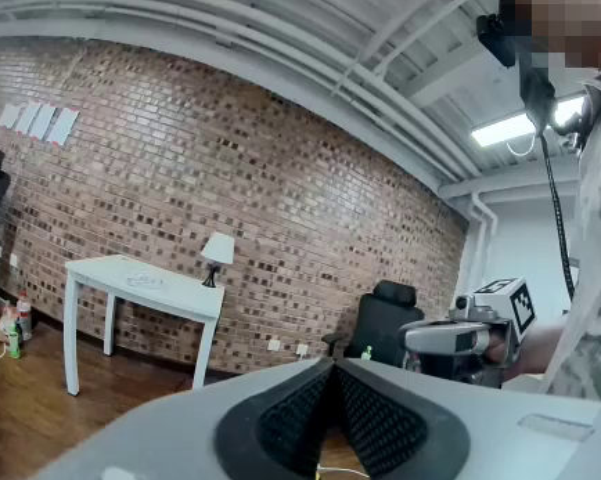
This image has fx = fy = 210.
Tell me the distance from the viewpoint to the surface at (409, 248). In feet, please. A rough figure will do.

7

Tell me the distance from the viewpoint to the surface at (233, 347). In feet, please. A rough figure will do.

5

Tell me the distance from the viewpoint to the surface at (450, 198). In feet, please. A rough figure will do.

7

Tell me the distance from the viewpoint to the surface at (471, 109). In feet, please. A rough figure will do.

5

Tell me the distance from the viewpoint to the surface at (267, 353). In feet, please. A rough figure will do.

5

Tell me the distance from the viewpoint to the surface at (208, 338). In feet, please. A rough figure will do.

3

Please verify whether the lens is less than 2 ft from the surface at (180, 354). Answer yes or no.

no

